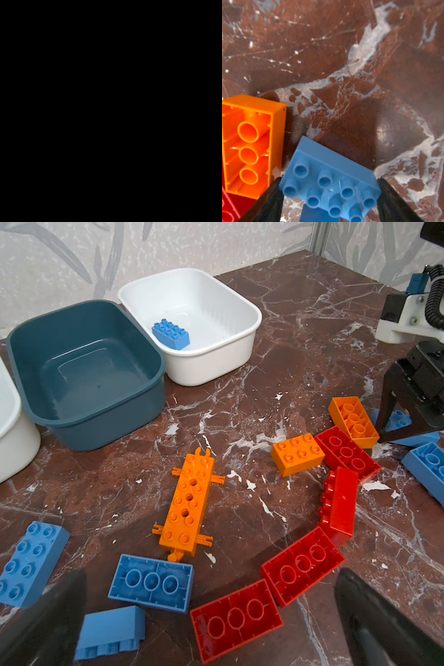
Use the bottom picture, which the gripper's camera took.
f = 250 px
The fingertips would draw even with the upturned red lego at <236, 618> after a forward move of 5.2 centimeters.
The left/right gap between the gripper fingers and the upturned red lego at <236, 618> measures 2.2 centimeters right.
